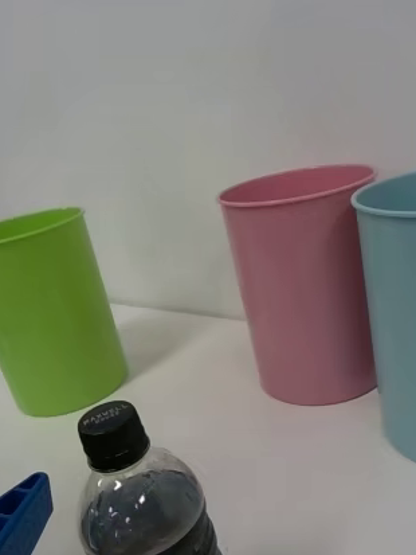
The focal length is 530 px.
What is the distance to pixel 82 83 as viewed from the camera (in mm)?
823

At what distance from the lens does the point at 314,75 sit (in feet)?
1.97

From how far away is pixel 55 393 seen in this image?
632 millimetres

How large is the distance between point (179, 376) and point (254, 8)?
1.442 feet

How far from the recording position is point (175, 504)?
10.23 inches

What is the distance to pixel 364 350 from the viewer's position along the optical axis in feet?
1.73

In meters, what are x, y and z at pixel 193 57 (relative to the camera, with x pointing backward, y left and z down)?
(-0.689, 0.016, -0.272)

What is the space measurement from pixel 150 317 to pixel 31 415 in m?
0.29

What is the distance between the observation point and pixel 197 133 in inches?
28.64

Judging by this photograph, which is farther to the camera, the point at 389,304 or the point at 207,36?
the point at 207,36

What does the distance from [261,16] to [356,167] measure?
0.670 feet

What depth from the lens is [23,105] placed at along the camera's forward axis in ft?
3.04

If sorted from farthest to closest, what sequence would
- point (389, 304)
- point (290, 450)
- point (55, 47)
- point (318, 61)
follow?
point (55, 47) > point (318, 61) > point (290, 450) > point (389, 304)

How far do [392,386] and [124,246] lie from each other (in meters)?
0.58

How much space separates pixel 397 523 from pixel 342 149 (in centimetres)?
40.6

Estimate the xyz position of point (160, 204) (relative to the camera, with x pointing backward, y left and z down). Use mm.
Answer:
(-819, 70, -107)

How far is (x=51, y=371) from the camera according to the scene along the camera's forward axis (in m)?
0.62

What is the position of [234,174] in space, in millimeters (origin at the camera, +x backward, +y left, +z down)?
(-715, -36, -135)

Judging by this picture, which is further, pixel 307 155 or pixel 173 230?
pixel 173 230

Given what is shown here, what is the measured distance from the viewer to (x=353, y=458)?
1.483ft

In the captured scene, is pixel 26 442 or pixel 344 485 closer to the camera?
pixel 344 485

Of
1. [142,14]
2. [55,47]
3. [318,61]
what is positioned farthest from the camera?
[55,47]

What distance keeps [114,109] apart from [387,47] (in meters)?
0.41
